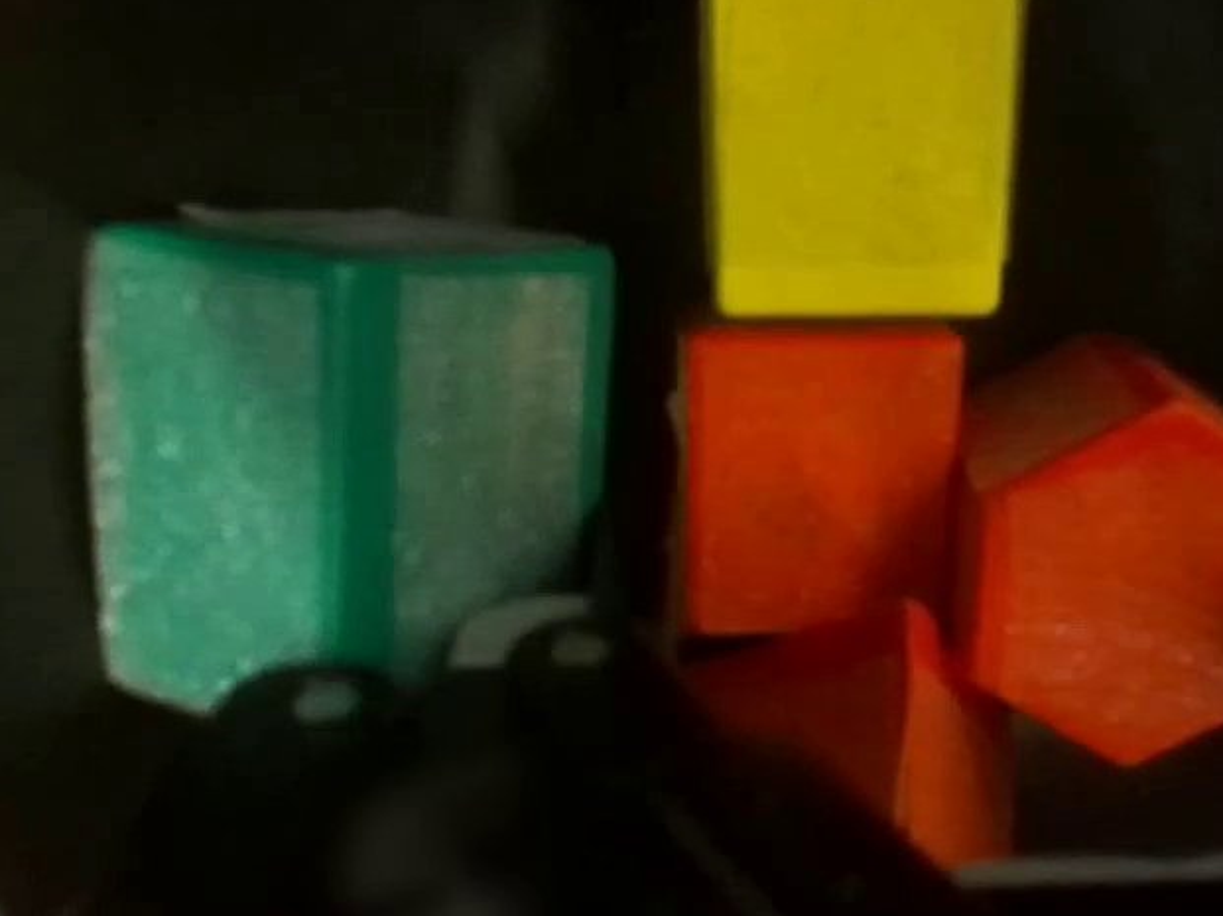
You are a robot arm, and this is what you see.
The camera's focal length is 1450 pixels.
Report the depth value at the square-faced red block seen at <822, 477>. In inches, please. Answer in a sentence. The square-faced red block seen at <822, 477> is at a depth of 6 inches.
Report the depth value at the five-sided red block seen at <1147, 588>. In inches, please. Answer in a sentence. The five-sided red block seen at <1147, 588> is at a depth of 6 inches.
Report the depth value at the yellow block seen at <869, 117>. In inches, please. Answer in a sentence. The yellow block seen at <869, 117> is at a depth of 5 inches.
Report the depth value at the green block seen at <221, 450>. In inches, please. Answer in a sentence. The green block seen at <221, 450> is at a depth of 5 inches.
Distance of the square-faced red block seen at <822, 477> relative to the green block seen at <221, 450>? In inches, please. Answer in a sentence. The distance of the green block seen at <221, 450> from the square-faced red block seen at <822, 477> is about 2 inches.
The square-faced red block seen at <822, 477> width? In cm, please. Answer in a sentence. The breadth of the square-faced red block seen at <822, 477> is about 3 centimeters.
